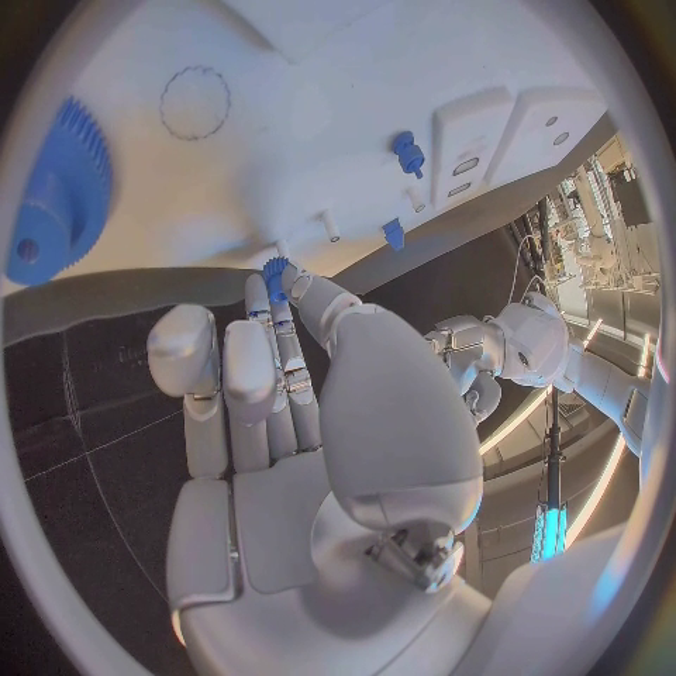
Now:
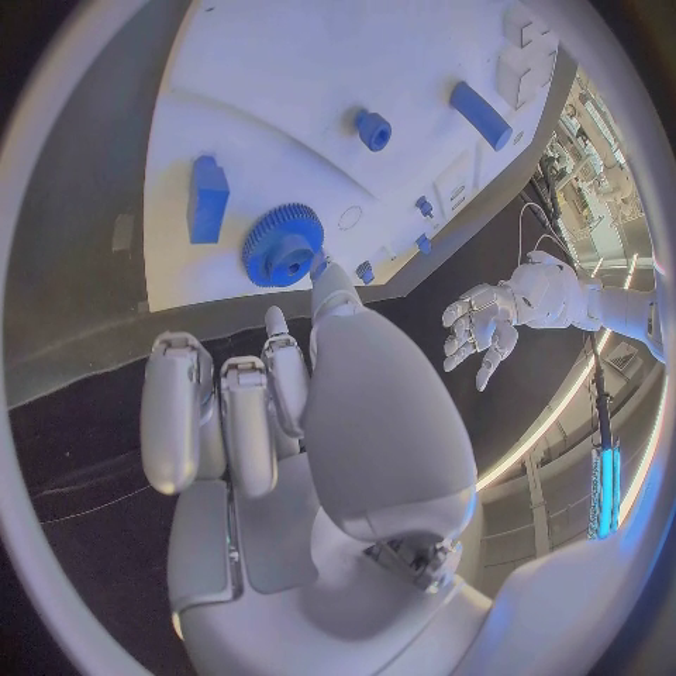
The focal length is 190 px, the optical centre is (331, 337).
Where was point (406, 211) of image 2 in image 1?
[370, 152]
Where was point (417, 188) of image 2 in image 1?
[401, 102]
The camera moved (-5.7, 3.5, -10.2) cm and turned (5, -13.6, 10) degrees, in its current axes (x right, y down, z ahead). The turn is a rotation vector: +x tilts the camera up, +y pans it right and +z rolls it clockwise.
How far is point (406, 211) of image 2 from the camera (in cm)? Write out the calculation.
Same point in image 1: (370, 152)
Lens distortion: too large to triangulate
Depth: about 19.0 cm
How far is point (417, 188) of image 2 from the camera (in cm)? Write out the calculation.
Same point in image 1: (401, 102)
Lens distortion: too large to triangulate
Depth: about 16.0 cm
